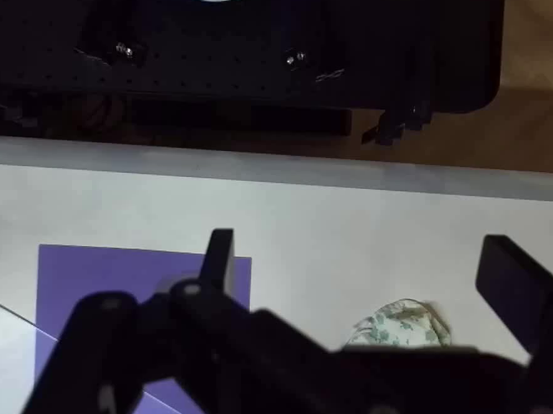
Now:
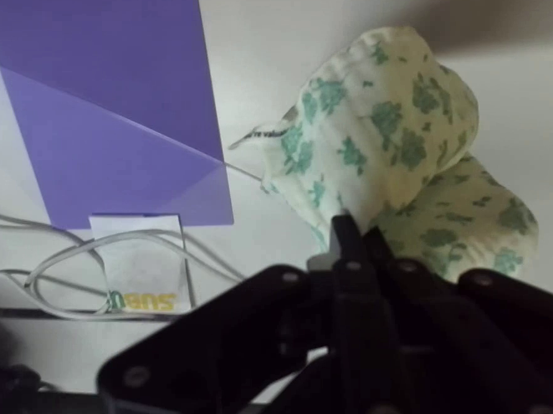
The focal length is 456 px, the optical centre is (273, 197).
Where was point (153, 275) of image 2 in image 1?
out of view
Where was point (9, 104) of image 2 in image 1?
[31, 367]
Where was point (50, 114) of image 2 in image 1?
hidden
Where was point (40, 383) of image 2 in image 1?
out of view
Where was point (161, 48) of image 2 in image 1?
hidden
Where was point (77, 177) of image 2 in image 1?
out of view
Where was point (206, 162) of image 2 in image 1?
out of view
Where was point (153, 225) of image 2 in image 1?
out of view
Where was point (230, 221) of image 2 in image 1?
out of view
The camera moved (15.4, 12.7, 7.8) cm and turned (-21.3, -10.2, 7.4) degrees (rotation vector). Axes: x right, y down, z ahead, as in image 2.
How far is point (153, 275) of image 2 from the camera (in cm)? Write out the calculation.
Same point in image 1: out of view, so can't triangulate
Depth ≈ 63.1 cm
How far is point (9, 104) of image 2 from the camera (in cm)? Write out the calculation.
Same point in image 1: (31, 367)
Lens distortion: small
With the camera's turn undone = (31, 367) rotated by (21.3, 10.2, -7.4) degrees = (150, 206)
Disparity in x = 150 - 9 = 141 px
Pixels from centre = 150 - 273 = -123 px
Depth = (focal length · move right - pixels from centre · move ahead) / disparity = (456 · 15.4 - (-123) · 7.8) / 141 = (7022.4 - (-959.4)) / 141 = 7981.8 / 141 = 56.6 cm
